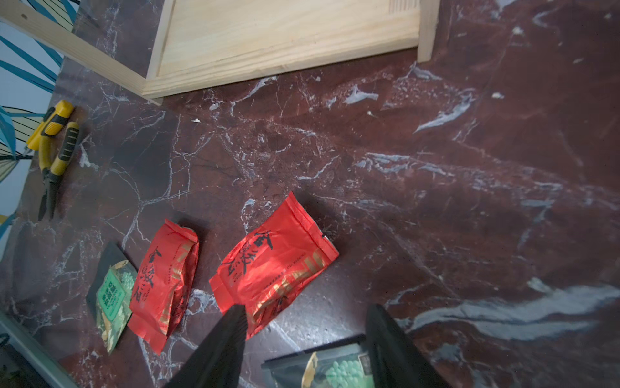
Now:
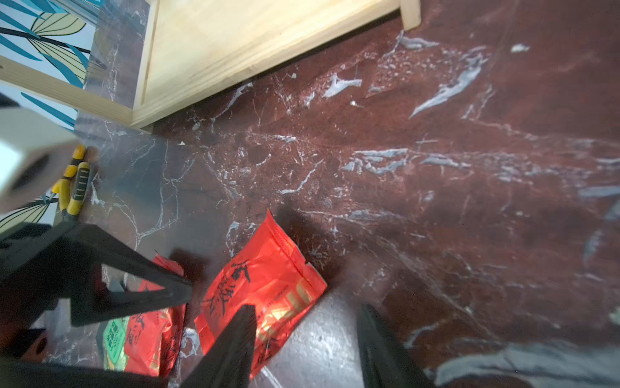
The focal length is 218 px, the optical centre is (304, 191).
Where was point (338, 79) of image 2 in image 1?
[358, 90]
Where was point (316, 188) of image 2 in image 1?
[331, 178]
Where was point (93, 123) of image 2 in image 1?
[83, 81]
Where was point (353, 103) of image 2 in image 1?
[369, 112]
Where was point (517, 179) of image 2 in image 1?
[484, 189]
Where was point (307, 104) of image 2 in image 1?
[328, 106]
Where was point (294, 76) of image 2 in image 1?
[318, 79]
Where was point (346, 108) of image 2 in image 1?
[362, 116]
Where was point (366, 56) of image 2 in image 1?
[384, 76]
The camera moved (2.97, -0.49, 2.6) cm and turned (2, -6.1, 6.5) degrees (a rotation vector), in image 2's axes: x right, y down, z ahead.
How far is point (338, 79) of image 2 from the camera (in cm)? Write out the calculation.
Same point in image 1: (358, 90)
Lens distortion: small, but non-square pixels can throw off triangulation
Estimated depth ≈ 14.2 cm
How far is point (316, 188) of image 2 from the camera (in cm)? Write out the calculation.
Same point in image 1: (331, 178)
Lens distortion: small
With the camera's turn undone = (331, 178) rotated by (-2, 6.1, -6.5) degrees = (354, 181)
Shift in x = 354 − 316 = 38 px
Pixels from centre = 354 − 304 = 50 px
Depth = (focal length × move right − pixels from centre × move ahead) / shift = (218 × 2.97 − 50 × 2.6) / 38 = (647.46 − 130) / 38 = 517.46 / 38 = 13.6 cm
